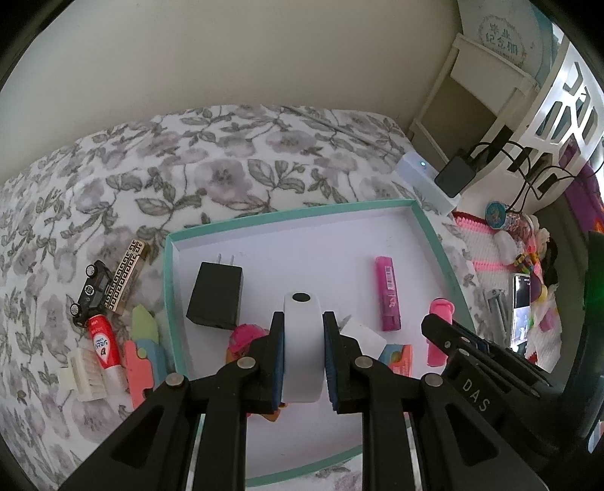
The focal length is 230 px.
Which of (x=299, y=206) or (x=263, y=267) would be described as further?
(x=299, y=206)

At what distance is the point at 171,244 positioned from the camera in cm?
19.5

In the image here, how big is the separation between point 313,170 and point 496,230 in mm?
387

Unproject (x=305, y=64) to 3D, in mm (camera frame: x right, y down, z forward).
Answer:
(8, -372, 325)

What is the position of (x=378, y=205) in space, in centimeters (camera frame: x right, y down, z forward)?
(9.1, -6.3, 25.6)

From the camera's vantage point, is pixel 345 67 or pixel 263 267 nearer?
pixel 263 267

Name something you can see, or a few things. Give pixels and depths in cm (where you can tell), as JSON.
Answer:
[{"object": "black charger", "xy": [215, 298], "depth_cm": 17.5}, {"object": "white brush", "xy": [85, 374]}, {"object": "red tube", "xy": [104, 346]}, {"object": "patterned bar", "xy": [127, 278], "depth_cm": 18.0}, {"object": "teal-rimmed tray", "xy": [287, 216], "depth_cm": 22.7}, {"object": "magenta tube", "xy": [389, 295], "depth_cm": 22.0}]

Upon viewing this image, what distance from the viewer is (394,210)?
0.891 ft

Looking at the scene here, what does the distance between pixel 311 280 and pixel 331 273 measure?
0.023 metres

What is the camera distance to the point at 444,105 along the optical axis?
359 mm

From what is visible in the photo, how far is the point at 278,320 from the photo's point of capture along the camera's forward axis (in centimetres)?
10.9

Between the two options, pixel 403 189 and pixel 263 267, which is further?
pixel 403 189

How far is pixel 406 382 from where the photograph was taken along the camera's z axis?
2.77 inches

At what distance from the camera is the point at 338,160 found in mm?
311

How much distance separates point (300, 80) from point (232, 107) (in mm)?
146

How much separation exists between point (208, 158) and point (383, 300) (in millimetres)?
277

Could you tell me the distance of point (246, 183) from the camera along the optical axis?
0.266 m

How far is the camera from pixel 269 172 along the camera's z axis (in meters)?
0.272
